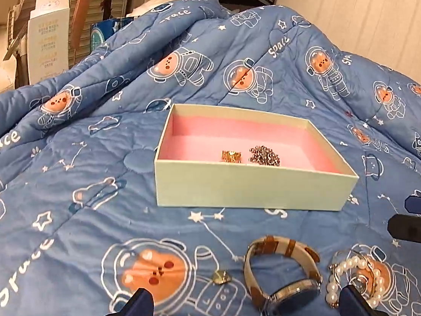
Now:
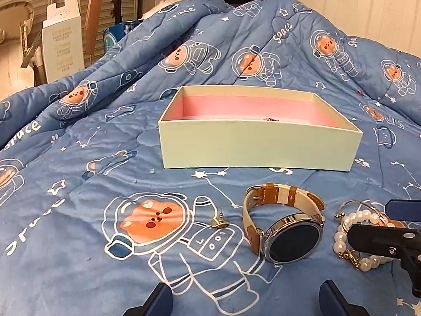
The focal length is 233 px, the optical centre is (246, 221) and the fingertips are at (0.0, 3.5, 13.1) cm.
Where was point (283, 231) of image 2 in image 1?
[288, 298]
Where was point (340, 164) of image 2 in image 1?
[332, 205]
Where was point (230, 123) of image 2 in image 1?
[228, 167]
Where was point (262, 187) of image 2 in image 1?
[262, 241]
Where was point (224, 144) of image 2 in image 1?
[221, 186]
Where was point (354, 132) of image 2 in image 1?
[350, 177]
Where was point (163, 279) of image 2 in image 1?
out of view
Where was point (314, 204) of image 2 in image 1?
[311, 258]
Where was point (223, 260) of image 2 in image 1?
out of view
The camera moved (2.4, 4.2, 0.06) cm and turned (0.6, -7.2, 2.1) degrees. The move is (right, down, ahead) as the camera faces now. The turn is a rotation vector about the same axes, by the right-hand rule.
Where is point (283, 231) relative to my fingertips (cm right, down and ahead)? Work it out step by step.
Match in image 1: (288, 298)
Lens distortion: small
With the camera's turn undone = (288, 298) rotated by (-0.6, 7.2, -2.1) degrees = (322, 301)
Shift in y = 301 − 231 = 70 px
Pixels from centre = 301 − 221 = 80 px
Depth = (focal length × move down − pixels from centre × move ahead) ÷ shift = (233 × 4.2 − 80 × 0.06) ÷ 70 = (978.6 − 4.8) ÷ 70 = 973.8 ÷ 70 = 13.9 cm
Right of the camera = (x − centre x) × depth ÷ focal length = (283 − 246) × 13.9 ÷ 233 = 2.2 cm
Down from the camera = (y − centre y) × depth ÷ focal length = (231 − 221) × 13.9 ÷ 233 = 0.6 cm
Offset = (right, down, depth) − fingertips = (2.2, 0.6, 13.9) − (0.0, 3.5, 13.1) = (2.2, -2.9, 0.8) cm
Is that point where the fingertips would close? no
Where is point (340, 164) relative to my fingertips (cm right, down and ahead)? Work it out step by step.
Match in image 1: (332, 205)
Lens distortion: too large to triangulate
Depth by eye ≈ 23.1 cm
Right of the camera ≈ 10.1 cm
Down from the camera ≈ -6.2 cm
Offset = (right, down, depth) − fingertips = (10.1, -6.2, 23.1) − (0.0, 3.5, 13.1) = (10.1, -9.7, 10.0) cm
Is that point where the fingertips would close? no
